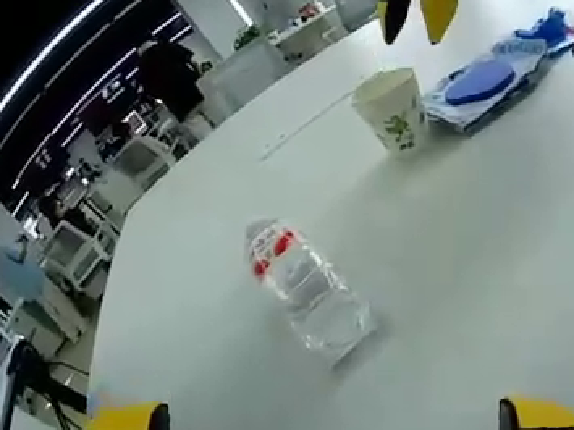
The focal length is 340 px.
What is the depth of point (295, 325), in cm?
23.1
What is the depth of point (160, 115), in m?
3.080
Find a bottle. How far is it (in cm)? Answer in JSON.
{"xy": [306, 296], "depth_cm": 22.6}
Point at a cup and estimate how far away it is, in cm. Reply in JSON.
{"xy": [390, 110], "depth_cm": 30.0}
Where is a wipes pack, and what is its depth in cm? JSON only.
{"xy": [489, 86], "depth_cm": 33.1}
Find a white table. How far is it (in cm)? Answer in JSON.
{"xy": [565, 243], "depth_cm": 19.0}
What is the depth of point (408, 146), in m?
0.328
